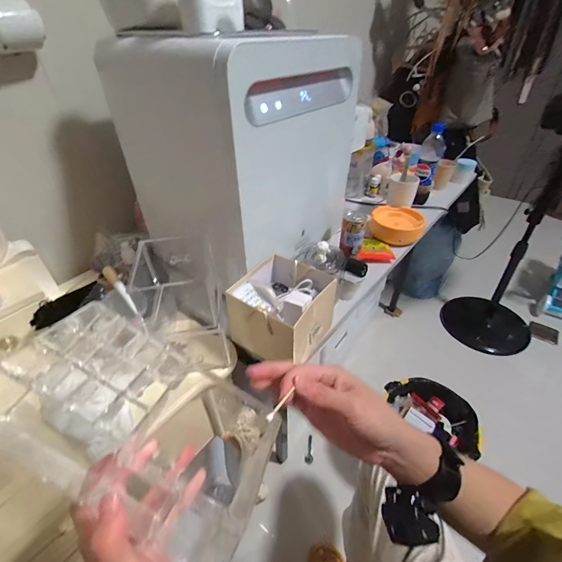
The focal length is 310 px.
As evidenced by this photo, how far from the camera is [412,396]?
0.994 m

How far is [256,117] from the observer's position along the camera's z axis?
425mm

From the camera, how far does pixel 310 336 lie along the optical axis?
20.30 inches

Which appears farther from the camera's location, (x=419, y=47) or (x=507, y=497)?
(x=419, y=47)

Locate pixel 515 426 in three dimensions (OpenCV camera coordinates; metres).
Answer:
(1.258, 0.780, 1.666)

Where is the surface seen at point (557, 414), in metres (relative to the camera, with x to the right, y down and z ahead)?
(1.403, 0.675, 1.575)

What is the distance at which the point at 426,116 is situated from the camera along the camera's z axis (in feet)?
4.165

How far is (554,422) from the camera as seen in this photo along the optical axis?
1588 mm

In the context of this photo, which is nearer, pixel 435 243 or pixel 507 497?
pixel 507 497

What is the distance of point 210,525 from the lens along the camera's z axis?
0.861 m

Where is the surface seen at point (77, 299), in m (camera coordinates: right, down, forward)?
(-0.366, 0.034, 0.558)

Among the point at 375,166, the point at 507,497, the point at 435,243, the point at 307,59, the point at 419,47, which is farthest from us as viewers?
the point at 435,243

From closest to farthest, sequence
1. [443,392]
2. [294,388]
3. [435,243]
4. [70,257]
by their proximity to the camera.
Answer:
[294,388] → [70,257] → [443,392] → [435,243]

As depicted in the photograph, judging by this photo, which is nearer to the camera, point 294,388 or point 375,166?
point 294,388

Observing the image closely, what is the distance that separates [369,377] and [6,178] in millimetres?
1578

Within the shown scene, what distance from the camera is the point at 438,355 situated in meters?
1.643

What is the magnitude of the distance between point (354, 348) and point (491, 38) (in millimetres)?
1365

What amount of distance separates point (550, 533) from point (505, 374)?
63.19 inches

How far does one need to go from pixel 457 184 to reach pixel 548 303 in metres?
0.940

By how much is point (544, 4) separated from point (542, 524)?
2.424 metres

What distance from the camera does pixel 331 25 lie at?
1323 mm

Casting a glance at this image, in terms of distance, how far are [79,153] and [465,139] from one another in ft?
5.060

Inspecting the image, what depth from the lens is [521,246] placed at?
129.4 cm
